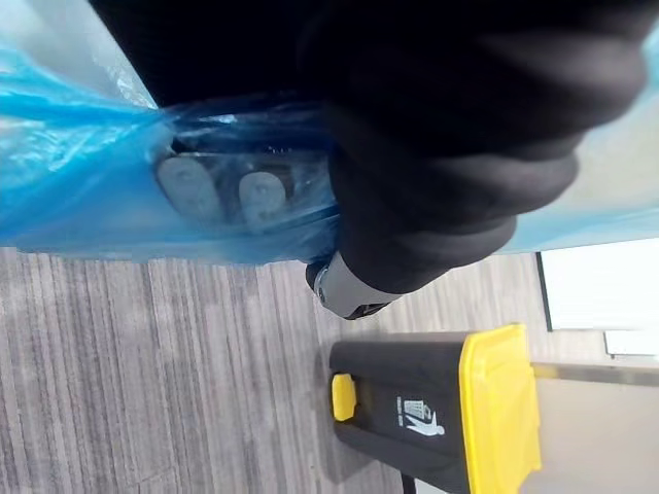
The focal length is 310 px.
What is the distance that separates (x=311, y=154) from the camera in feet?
0.344

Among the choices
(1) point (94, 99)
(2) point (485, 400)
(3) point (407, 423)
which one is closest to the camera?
(1) point (94, 99)

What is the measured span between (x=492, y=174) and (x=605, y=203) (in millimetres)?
119

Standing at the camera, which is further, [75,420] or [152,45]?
[75,420]

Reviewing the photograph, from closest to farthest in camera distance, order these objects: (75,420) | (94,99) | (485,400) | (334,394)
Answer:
1. (94,99)
2. (75,420)
3. (485,400)
4. (334,394)

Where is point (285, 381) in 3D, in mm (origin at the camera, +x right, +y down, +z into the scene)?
(-129, 308, 771)

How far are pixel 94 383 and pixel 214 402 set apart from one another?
0.220 meters

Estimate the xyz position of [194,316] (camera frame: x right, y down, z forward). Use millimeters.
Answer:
(-291, 120, 630)

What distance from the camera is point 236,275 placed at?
705 mm

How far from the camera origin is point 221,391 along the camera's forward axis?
655 millimetres

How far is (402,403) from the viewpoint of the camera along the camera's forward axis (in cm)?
71.8

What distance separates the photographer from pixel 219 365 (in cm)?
65.9

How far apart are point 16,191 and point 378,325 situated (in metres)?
1.009

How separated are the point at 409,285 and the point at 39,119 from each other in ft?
0.442

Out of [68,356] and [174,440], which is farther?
[174,440]

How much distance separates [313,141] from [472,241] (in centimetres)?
5.8

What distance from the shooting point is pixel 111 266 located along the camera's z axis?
0.535m

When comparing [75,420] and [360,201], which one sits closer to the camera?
[360,201]

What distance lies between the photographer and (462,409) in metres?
0.574

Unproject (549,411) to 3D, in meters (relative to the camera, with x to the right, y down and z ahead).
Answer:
(0.529, 0.386, 0.781)

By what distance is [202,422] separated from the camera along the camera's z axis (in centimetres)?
61.9

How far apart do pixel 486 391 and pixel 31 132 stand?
2.195 ft

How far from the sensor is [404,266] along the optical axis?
0.317 ft
